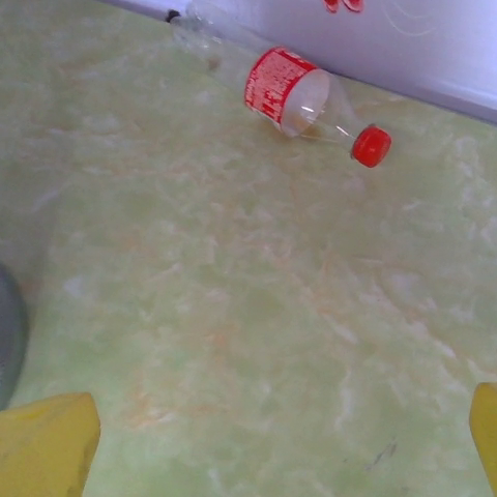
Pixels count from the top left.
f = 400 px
1. Is the breadth of the red cap smaller than 4.8 cm? (yes/no)
Yes.
2. If I drew a straight line from the red cap at 371,147 to the bottle at 284,87, how long would it be, in centimetres? Roughly is fine.
9
3. Please report the distance between the lens and the red cap. Use centimetres. Roughly is fine.
32
